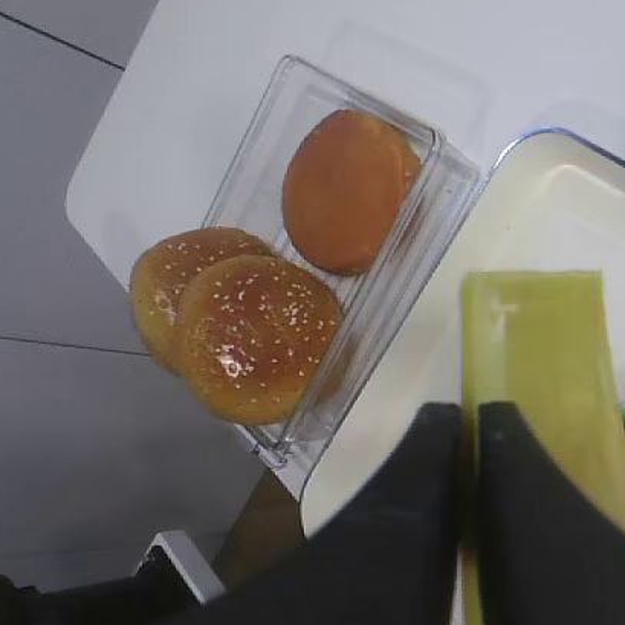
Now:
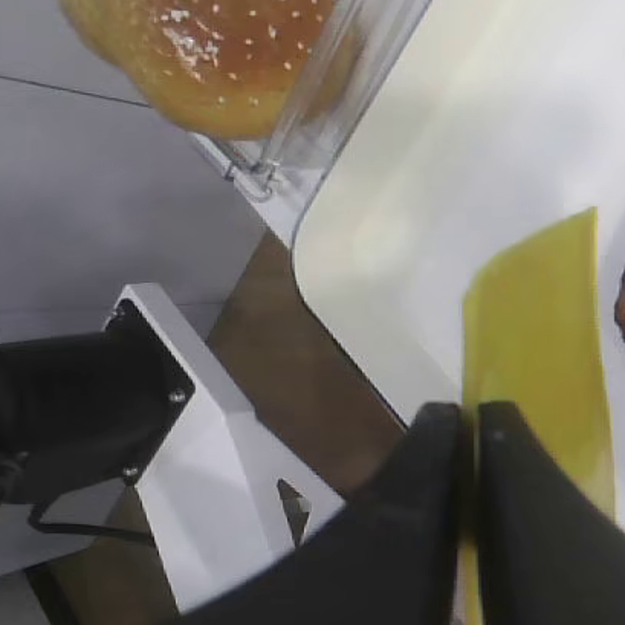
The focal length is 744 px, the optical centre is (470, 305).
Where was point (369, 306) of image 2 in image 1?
hidden
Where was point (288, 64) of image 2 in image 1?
[301, 373]
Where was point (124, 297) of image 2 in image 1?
[155, 544]
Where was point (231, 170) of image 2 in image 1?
[257, 447]
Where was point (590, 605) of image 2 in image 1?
on the gripper
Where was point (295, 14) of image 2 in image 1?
[307, 338]
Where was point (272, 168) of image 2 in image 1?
[289, 444]
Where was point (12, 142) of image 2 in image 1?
[48, 398]
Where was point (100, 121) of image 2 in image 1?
[127, 374]
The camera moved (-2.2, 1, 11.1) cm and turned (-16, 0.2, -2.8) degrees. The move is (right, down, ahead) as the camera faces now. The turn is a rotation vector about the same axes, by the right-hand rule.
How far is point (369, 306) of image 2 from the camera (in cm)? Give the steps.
In image 1: hidden, so can't triangulate
Estimated depth ≈ 31.6 cm
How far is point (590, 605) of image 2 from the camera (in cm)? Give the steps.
In image 1: it moves with the camera, so can't triangulate
Estimated depth ≈ 6.1 cm
